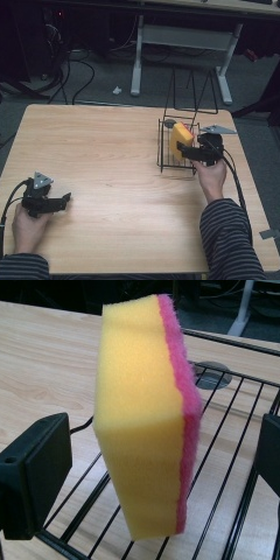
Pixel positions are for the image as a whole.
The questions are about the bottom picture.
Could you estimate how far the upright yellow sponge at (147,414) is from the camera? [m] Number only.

0.067

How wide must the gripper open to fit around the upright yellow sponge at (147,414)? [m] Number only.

0.029

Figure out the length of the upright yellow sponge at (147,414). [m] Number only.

0.118

